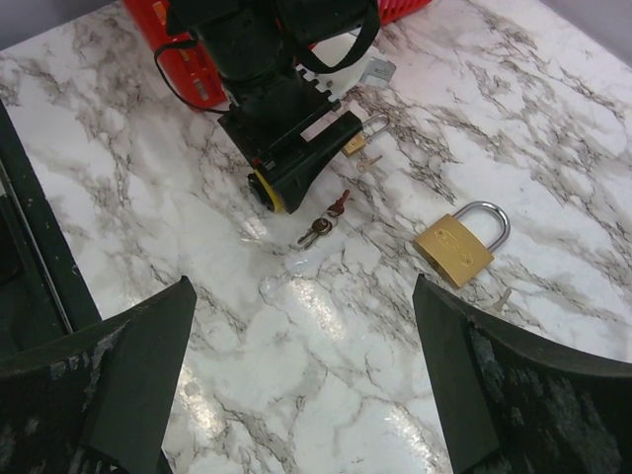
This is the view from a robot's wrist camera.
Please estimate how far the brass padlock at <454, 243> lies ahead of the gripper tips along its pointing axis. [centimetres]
16.8cm in the pointing direction.

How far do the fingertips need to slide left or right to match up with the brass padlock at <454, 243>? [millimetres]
For the brass padlock at <454, 243>: 146mm right.

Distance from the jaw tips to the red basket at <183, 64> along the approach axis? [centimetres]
The red basket at <183, 64>: 32.4cm.

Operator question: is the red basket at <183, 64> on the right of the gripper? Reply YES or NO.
NO

